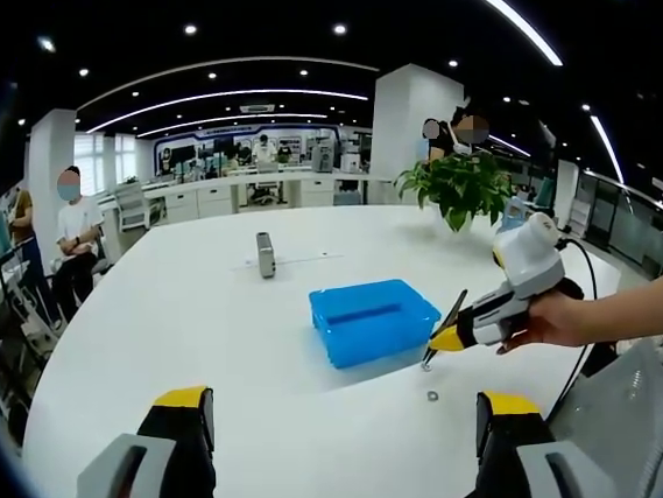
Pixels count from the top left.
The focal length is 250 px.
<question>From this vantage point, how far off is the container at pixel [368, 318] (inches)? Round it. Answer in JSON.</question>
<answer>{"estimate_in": 15}</answer>
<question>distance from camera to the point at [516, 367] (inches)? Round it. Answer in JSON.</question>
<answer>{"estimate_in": 10}</answer>
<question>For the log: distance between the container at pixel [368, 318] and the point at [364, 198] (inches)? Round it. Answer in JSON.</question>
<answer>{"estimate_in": 148}</answer>
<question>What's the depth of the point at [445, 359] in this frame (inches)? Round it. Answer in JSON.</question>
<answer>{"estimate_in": 12}</answer>
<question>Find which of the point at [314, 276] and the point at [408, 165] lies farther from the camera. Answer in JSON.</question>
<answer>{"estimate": "point at [408, 165]"}</answer>
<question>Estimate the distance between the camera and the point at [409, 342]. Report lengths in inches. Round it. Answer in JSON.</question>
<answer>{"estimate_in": 12}</answer>
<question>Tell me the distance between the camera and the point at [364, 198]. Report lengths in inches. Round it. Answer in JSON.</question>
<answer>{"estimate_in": 157}</answer>
